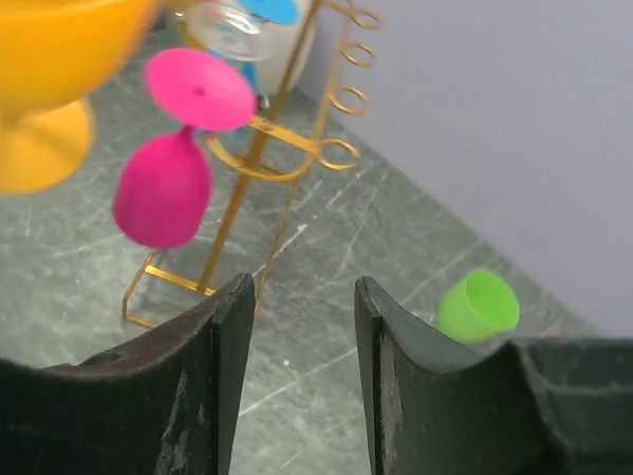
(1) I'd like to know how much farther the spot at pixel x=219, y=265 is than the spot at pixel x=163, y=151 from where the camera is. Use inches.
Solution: ~10.9 inches
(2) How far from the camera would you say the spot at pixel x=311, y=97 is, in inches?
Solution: ~35.2 inches
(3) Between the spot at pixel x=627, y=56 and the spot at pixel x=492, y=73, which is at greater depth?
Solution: the spot at pixel x=492, y=73
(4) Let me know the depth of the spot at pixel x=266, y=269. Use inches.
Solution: ~24.5 inches
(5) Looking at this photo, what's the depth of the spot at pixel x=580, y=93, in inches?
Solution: ~23.7 inches
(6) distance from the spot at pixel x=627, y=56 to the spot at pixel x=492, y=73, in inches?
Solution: ~6.9 inches
